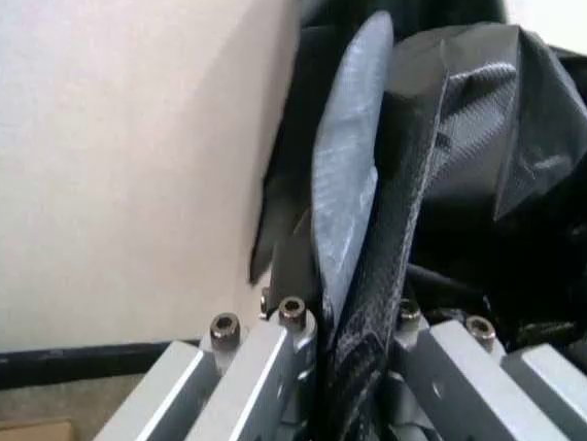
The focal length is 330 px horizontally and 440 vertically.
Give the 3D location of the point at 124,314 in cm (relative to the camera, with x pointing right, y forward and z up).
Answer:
(-23.2, 45.8, -9.7)

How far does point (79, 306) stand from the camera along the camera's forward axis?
43.2 centimetres

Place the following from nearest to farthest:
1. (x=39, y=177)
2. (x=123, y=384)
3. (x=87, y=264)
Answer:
(x=39, y=177) → (x=87, y=264) → (x=123, y=384)

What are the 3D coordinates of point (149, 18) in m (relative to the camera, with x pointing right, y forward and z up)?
(-0.131, 0.309, 0.138)

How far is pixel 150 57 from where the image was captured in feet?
1.065

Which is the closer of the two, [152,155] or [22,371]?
[152,155]

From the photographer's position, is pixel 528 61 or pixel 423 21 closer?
pixel 528 61

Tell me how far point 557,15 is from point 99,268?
0.629 metres

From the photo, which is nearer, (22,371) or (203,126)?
(203,126)

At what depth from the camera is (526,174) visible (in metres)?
0.154

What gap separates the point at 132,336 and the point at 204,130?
26.3 cm

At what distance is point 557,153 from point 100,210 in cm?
41.1

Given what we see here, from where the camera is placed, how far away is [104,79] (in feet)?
1.057

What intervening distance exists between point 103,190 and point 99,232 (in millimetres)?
45

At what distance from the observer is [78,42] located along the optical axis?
0.994 ft

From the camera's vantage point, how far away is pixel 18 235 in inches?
14.47

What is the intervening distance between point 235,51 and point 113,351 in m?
0.363

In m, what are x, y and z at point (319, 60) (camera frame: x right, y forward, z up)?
(0.025, 0.309, 0.110)

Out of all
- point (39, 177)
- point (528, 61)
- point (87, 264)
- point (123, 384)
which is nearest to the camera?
point (528, 61)

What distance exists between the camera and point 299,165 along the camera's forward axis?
1.153ft

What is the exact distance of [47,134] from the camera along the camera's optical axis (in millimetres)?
330

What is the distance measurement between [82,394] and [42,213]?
22.1cm

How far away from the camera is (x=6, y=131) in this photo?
0.319 metres
